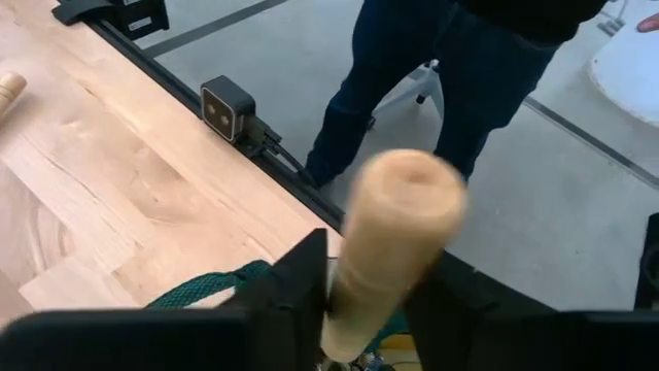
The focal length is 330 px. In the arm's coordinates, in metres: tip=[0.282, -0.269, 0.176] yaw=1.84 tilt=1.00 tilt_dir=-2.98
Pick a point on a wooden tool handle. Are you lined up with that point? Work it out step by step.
Wooden tool handle: pixel (408, 200)
Going straight down, the gripper lands at: (307, 354)
Gap right in the picture ≈ -0.004 m
Gap up in the picture ≈ -0.015 m (measured in the arm's xy plane; from this camera angle, the point appears above the landing spot)
Picture right, in the arm's axes = (cos(yaw), sin(yaw)) = (cos(1.84), sin(1.84)) = (-0.266, 0.964)
Picture up, in the arm's axes = (-sin(yaw), cos(yaw)) = (-0.964, -0.266)
Move = gap right * picture right + gap up * picture up = -0.004 * (-0.266, 0.964) + (-0.015) * (-0.964, -0.266) = (0.016, 0.000) m
Target = tip + move = (0.282, -0.269) + (0.016, 0.000) = (0.298, -0.269) m
Length of the move = sqrt(0.016^2 + 0.000^2) = 0.016 m
Lined up (within 0.02 m)? 0.016 < 0.02, so yes
